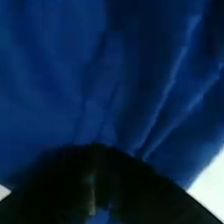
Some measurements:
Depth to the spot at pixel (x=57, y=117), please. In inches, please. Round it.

5 inches

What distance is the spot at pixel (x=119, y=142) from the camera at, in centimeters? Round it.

13 centimeters

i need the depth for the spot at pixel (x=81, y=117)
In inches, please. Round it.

5 inches

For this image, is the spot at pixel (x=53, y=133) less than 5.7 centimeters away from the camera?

No

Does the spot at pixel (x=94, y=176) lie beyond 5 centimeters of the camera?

Yes

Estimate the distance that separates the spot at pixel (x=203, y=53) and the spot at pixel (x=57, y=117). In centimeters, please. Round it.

4 centimeters

